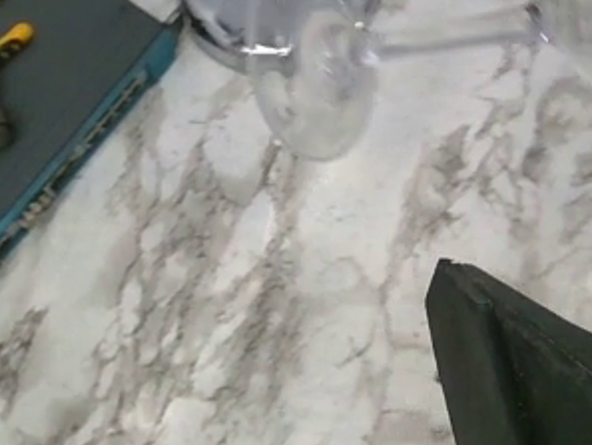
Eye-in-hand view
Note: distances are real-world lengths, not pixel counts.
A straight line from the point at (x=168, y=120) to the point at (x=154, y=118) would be 1.0cm long.
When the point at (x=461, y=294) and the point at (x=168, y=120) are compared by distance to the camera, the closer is the point at (x=461, y=294).
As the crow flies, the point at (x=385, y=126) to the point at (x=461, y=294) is 41.2cm.
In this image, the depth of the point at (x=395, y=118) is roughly 54.3cm.
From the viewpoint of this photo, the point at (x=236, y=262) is 51.6cm away.
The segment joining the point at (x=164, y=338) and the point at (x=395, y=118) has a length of 21.5cm.
